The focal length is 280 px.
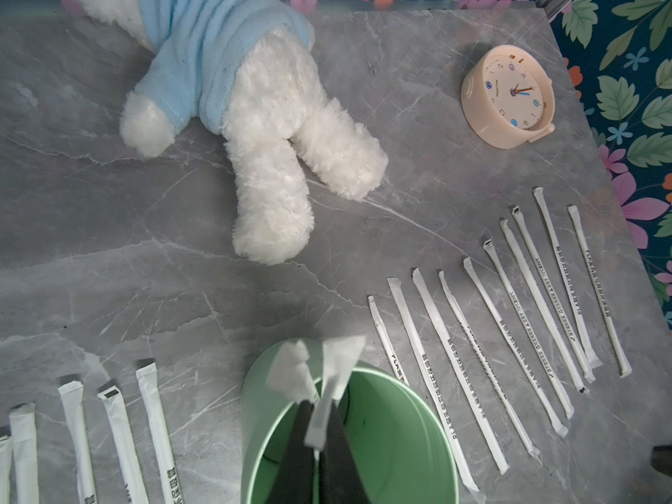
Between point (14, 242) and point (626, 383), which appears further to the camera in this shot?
point (626, 383)

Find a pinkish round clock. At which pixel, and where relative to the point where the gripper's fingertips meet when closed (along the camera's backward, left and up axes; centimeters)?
(508, 96), offset (-30.4, -23.9, 25.0)

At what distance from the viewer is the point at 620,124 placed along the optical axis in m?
0.516

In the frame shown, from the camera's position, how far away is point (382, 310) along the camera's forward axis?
315mm

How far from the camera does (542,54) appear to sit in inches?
19.25

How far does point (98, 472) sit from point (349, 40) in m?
0.494

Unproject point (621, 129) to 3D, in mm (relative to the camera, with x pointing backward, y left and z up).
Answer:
(-517, -492, 199)

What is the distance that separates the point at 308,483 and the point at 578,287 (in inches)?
19.62

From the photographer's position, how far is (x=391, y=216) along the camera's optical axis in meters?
0.340

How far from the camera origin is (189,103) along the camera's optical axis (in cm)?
22.3

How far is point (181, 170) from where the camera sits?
27.2 cm

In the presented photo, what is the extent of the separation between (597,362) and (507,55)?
1.353 feet

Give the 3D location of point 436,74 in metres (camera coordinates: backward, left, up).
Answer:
(-0.405, -0.139, 0.234)

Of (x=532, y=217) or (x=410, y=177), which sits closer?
(x=410, y=177)

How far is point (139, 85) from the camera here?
0.211m

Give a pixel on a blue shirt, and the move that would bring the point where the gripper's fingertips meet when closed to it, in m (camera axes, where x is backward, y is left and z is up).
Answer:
[221,63], offset (-0.107, 0.079, 0.180)

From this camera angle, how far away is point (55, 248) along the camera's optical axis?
8.98 inches

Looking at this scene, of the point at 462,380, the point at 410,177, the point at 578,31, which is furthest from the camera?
the point at 578,31

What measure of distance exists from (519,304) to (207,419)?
37.7 cm
